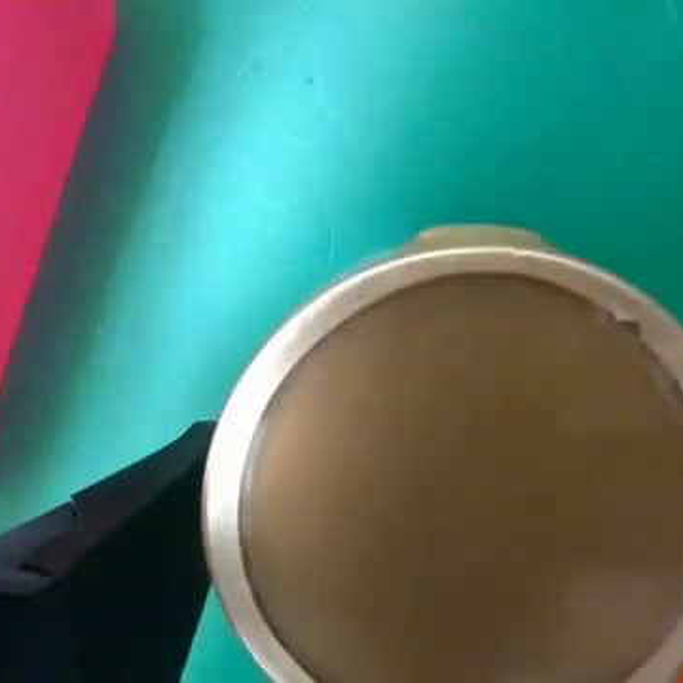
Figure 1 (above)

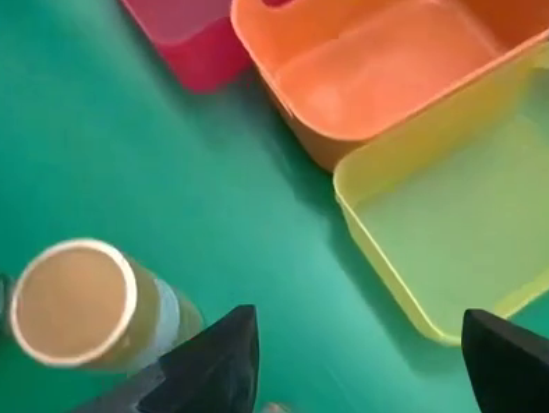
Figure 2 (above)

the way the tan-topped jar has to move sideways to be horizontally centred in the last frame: right.
